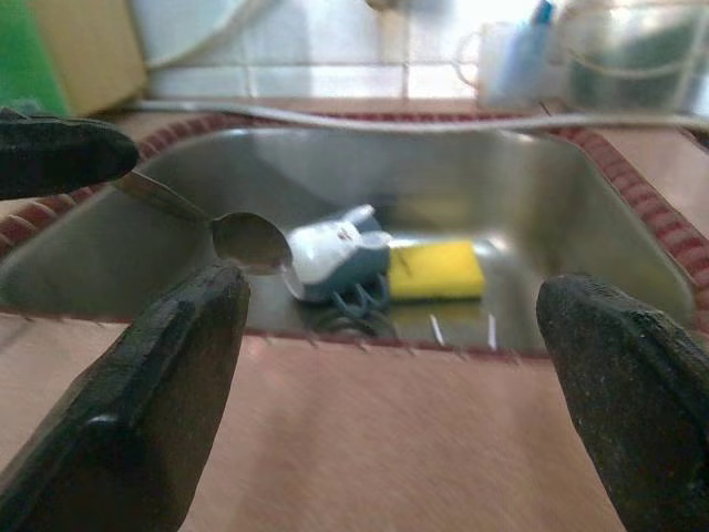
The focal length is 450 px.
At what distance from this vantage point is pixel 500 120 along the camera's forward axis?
1.420 feet

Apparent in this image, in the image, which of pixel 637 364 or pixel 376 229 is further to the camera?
pixel 376 229

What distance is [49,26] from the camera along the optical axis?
14.44 inches

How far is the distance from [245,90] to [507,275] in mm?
369

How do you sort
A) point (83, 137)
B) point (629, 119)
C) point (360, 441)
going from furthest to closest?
point (629, 119) > point (83, 137) > point (360, 441)

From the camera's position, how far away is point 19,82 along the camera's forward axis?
1.023 ft

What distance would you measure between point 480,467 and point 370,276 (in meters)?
0.316

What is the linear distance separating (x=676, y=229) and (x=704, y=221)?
0.018 metres

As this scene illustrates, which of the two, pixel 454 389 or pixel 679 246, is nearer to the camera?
pixel 454 389

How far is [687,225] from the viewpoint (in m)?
0.249

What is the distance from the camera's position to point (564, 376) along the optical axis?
9.2 centimetres

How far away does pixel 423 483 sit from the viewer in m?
0.128

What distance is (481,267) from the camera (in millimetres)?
475

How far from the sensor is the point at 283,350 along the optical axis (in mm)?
176

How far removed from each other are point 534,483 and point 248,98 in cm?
51.1

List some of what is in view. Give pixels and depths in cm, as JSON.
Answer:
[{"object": "metal spoon", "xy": [246, 238], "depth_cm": 27.1}]

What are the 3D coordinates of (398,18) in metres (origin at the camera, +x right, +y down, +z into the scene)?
(0.046, -0.253, 0.471)

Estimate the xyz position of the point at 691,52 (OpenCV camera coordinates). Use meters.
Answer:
(0.278, -0.169, 0.369)
